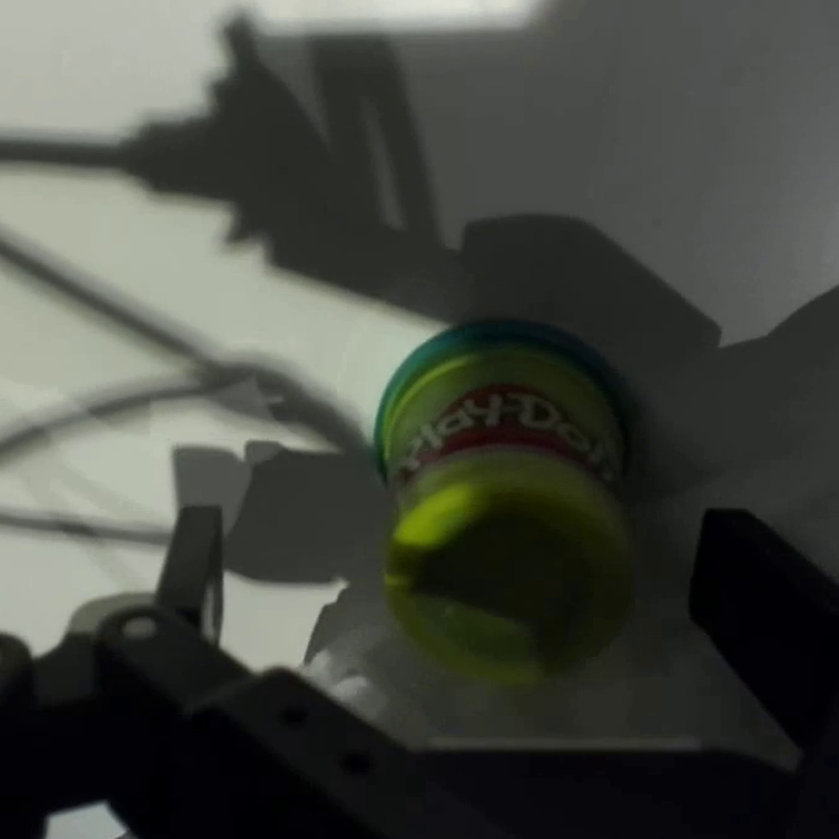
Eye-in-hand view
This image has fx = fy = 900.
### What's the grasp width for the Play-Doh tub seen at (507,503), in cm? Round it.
3

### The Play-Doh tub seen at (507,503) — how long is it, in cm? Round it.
7

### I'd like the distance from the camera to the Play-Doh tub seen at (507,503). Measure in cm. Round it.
14

